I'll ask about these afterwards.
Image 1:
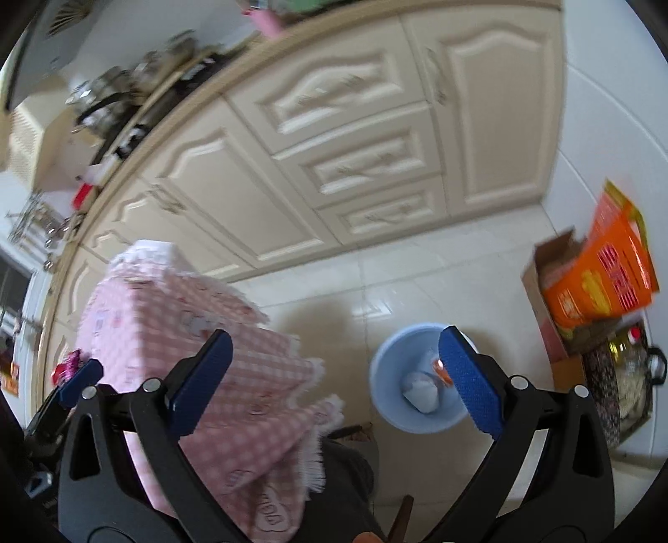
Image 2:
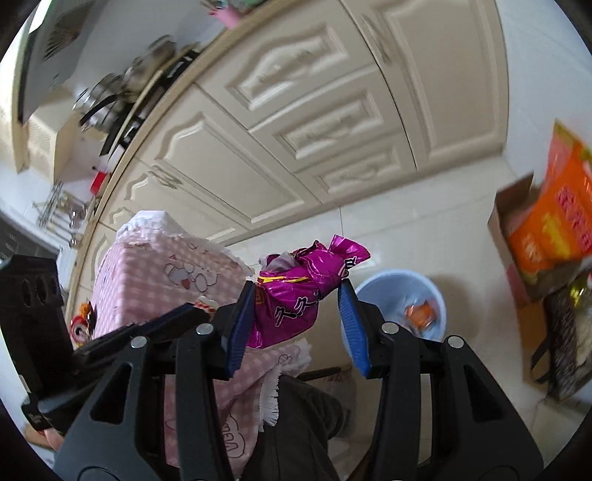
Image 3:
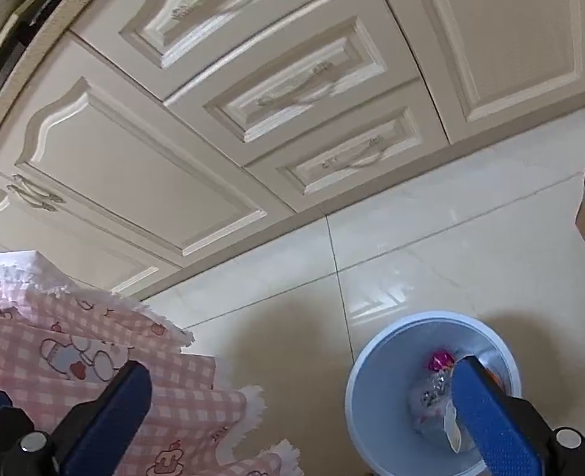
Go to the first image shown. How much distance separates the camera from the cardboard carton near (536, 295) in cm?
That's 54.7cm.
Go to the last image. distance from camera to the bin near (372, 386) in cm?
That's 54.0cm.
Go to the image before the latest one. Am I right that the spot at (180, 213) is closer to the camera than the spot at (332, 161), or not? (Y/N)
N.
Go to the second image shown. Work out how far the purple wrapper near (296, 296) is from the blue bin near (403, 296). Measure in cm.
61.7cm or so.
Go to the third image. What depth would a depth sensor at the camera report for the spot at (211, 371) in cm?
48.9cm.
